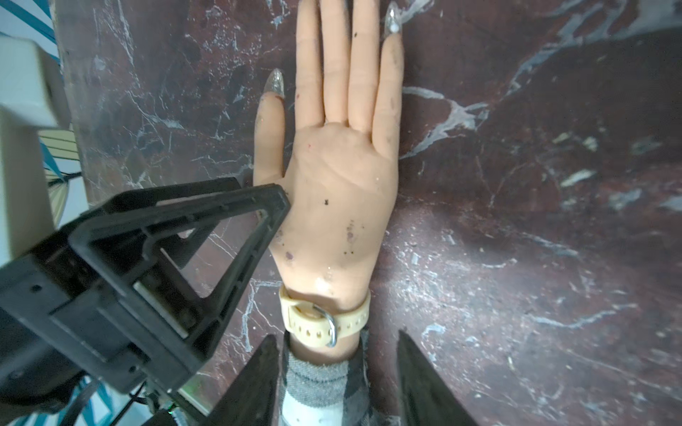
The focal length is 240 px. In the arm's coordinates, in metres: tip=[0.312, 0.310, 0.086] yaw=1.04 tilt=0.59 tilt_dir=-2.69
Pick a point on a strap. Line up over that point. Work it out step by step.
Strap: pixel (309, 321)
Spot straight below the gripper: (391, 276)
Offset right in the picture ≈ -0.029 m
Offset up in the picture ≈ -0.011 m
Picture right, in the arm's axes = (cos(yaw), sin(yaw)) = (cos(1.04), sin(1.04)) = (0.506, 0.862)
Picture up, in the arm's axes = (-sin(yaw), cos(yaw)) = (-0.862, 0.506)
Move = offset right × picture right + offset up × picture up = -0.029 × (0.506, 0.862) + (-0.011) × (-0.862, 0.506) = (-0.005, -0.031) m
New position = tip + move = (0.312, 0.310) + (-0.005, -0.031) = (0.307, 0.279) m
Distance to move = √((-0.005)² + (-0.031)²) = 0.031 m
Lined up before the move (within 0.02 m)? 0.031 ≥ 0.02, so no
